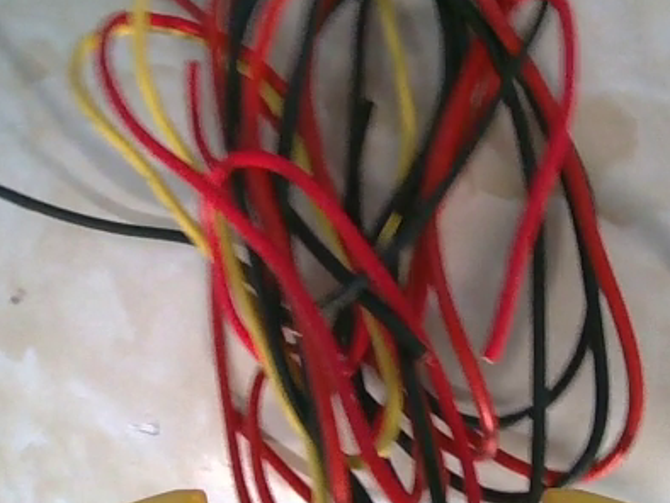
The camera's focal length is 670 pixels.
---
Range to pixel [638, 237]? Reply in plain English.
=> Looks like 14.5 centimetres.
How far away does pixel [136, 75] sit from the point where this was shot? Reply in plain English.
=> About 18.0 centimetres from the camera.
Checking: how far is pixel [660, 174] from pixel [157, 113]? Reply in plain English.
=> roughly 12.6 centimetres
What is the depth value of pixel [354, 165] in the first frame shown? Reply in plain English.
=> Its depth is about 16.4 centimetres.
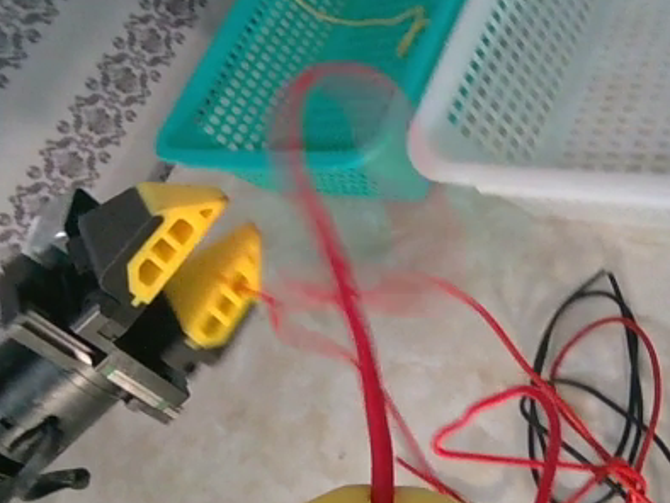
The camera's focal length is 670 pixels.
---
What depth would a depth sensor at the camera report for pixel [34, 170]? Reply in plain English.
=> It's roughly 73.7 centimetres from the lens.
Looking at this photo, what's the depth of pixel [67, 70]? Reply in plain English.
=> It's roughly 75.0 centimetres from the lens.
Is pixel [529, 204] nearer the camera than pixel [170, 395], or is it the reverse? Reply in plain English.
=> The nearer one is pixel [170, 395].
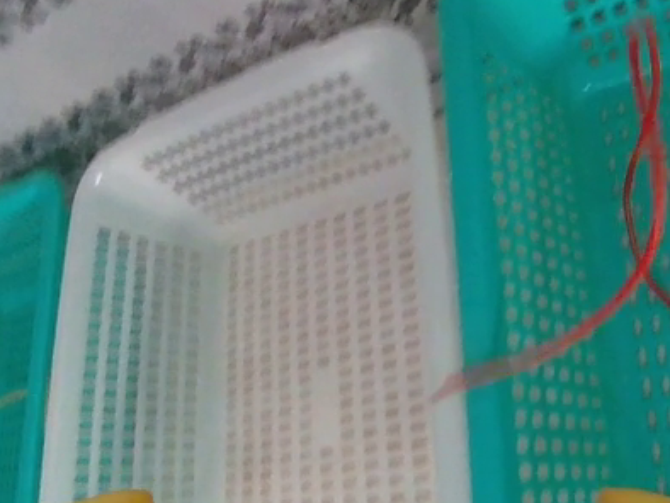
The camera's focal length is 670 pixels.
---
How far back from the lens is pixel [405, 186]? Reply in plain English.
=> 42.2 centimetres from the camera.
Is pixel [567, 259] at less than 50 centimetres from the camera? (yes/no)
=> yes
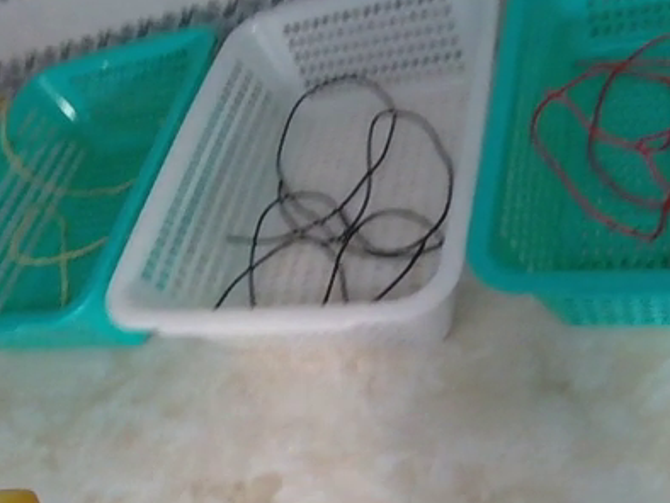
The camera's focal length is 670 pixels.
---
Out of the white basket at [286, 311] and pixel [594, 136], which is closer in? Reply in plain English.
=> Looks like the white basket at [286, 311].
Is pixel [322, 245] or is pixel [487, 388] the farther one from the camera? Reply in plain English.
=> Farther: pixel [322, 245]
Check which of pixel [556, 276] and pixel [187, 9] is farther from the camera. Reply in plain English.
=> Pixel [187, 9] is farther.
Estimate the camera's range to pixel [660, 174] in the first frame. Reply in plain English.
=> Close to 14.4 centimetres.
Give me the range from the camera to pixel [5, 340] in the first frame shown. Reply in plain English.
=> Estimated at 20.3 centimetres.
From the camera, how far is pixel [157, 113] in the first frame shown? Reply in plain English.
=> I'd say 18.1 centimetres.
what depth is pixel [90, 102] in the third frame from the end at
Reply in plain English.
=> It's about 77.3 centimetres away.
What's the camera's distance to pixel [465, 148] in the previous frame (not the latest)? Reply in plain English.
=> I'd estimate 29.2 centimetres.
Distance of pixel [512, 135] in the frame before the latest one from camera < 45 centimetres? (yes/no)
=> yes
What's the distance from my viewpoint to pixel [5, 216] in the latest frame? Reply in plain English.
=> About 71.8 centimetres from the camera.
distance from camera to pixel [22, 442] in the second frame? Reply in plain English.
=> About 29.5 centimetres from the camera.
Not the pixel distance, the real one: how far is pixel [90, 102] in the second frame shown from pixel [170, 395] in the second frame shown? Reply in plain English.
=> Somewhere around 55.4 centimetres.
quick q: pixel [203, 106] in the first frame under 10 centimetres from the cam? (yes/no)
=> no
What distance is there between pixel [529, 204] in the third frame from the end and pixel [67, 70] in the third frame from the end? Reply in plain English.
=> Around 55.6 centimetres, point to point.
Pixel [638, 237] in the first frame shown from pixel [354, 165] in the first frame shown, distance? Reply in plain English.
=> Close to 6.8 centimetres.
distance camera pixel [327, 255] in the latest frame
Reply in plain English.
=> Somewhere near 56.2 centimetres.
